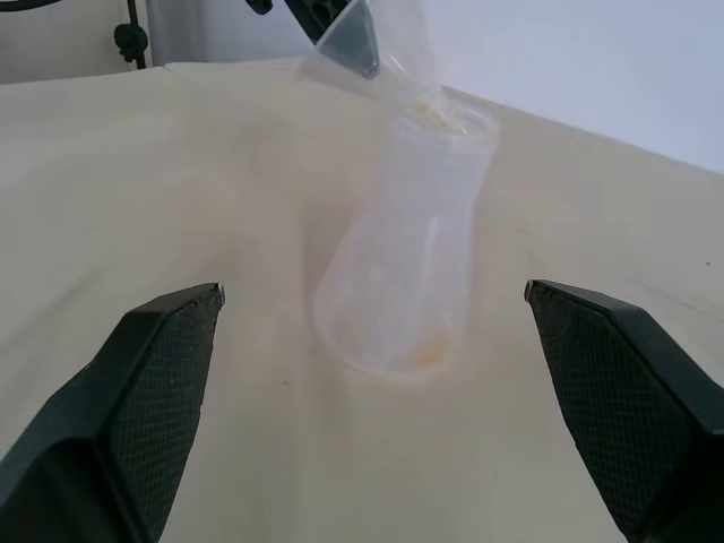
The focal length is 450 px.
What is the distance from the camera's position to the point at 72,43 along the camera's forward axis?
89.0 centimetres

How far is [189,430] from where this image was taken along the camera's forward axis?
0.081m

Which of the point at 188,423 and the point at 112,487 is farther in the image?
the point at 188,423

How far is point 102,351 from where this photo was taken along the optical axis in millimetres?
65

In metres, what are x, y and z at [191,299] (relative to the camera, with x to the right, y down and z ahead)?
(-0.031, 0.005, 0.085)

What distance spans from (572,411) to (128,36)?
1.076 metres

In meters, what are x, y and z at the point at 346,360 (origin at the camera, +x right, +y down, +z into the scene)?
(-0.005, 0.045, 0.227)

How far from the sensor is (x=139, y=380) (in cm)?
6.2

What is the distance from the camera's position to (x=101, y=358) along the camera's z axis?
64mm

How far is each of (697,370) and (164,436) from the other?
0.261 ft

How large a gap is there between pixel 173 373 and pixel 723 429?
3.07 inches

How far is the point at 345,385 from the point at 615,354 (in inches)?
6.24

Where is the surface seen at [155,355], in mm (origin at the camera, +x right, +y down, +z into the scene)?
(-30, 13, 67)

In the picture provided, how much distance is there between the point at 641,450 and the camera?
64 mm

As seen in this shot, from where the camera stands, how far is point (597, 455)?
2.89 inches

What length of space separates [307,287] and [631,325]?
207mm

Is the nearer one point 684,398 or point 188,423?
point 684,398

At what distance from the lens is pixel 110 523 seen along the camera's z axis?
0.060 m

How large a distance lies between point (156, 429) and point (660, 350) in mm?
76

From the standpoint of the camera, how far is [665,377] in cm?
6.1
